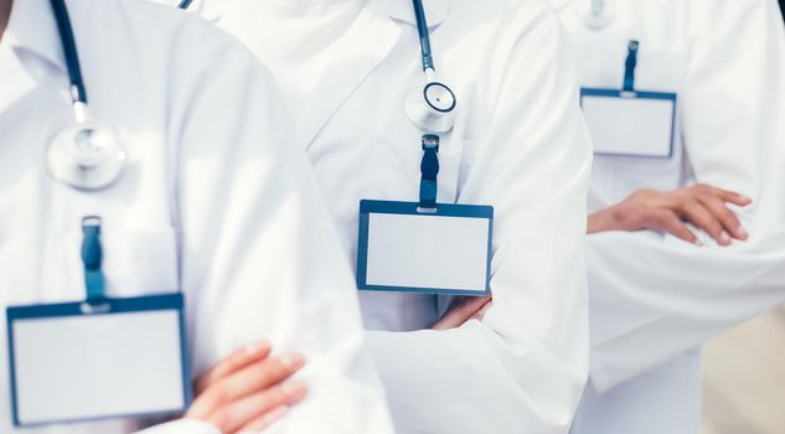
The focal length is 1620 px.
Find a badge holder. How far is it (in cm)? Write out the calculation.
Position in the image: (98, 354)
Opposite edges: (9, 363), (185, 341)
Size in pixels = √((185 − 9)² + (363 − 341)²) = 177 px
Physical size ≈ 10.3 cm
Distance = focal length × physical size ÷ size in pixels = 1620 × 10.3 ÷ 177 = 94.3 cm
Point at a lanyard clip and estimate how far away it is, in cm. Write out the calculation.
Position in the image: (92, 259)
Opposite edges: (89, 216), (96, 303)
Size in pixels = √((96 − 89)² + (303 − 216)²) = 87 px
Physical size ≈ 5.1 cm
Distance = focal length × physical size ÷ size in pixels = 1620 × 5.1 ÷ 87 = 95.0 cm
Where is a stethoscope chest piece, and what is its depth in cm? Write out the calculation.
Position in the image: (86, 156)
Opposite edges: (46, 155), (125, 158)
Size in pixels = √((125 − 46)² + (158 − 155)²) = 79 px
Physical size ≈ 4.7 cm
Distance = focal length × physical size ÷ size in pixels = 1620 × 4.7 ÷ 79 = 96.4 cm
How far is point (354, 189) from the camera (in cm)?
117.4
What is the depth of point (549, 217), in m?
1.165
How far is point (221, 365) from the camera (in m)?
0.958
